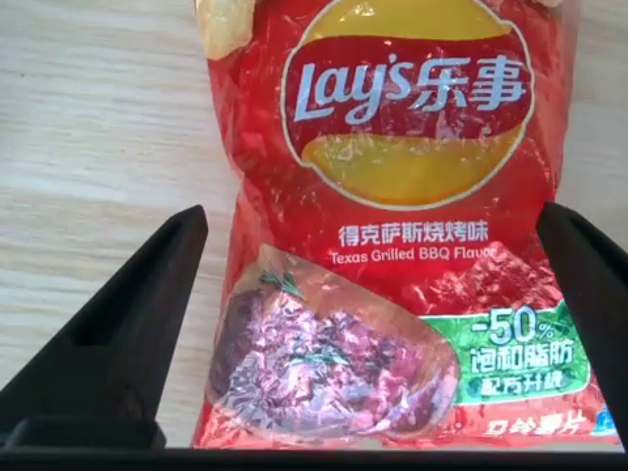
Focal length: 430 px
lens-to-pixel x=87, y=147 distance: 0.19 m.
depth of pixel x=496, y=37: 0.13 m.
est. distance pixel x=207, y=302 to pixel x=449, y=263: 0.10 m.
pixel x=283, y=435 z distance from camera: 0.13 m.
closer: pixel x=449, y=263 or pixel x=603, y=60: Pixel x=449, y=263.
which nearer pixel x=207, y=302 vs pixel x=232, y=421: Pixel x=232, y=421.
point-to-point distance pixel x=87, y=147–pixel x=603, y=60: 0.24 m.
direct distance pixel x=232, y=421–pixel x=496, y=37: 0.15 m.
